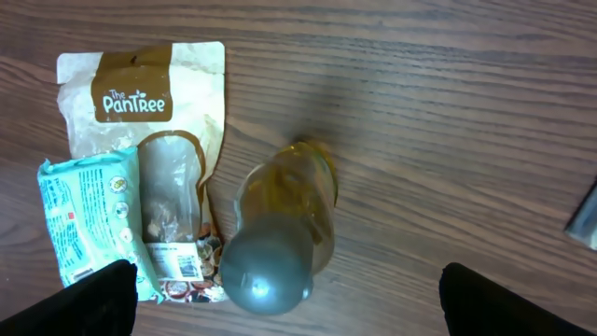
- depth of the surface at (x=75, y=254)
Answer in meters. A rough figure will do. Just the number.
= 0.23
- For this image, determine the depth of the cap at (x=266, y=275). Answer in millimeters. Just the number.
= 94
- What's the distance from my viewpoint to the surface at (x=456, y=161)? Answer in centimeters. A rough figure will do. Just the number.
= 24
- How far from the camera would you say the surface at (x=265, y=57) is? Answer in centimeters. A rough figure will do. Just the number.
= 25
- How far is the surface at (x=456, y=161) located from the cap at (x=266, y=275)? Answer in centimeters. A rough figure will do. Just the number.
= 20
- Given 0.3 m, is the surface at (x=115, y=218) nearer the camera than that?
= yes
